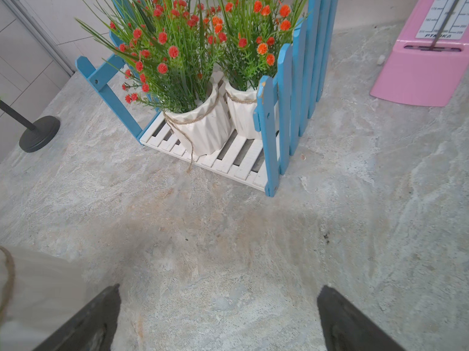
1. left/right distance from the fingertips to the white pot at (208, 132)
Measure in meters. Positive means right.
-0.020
2. left/right distance from the fingertips to the pink metronome
Measure in meters. Positive means right.
0.268
3. What is the remaining forward travel for the fingers to reach the pink metronome, in meters?
0.237
4. fingertips to the white pot at (208, 132), forward component along the gripper's axis only, in meters?
0.239
5. Homework: in the wrist camera image, how far above or below the gripper axis is the pink metronome, in meters? Positive means up.
0.114
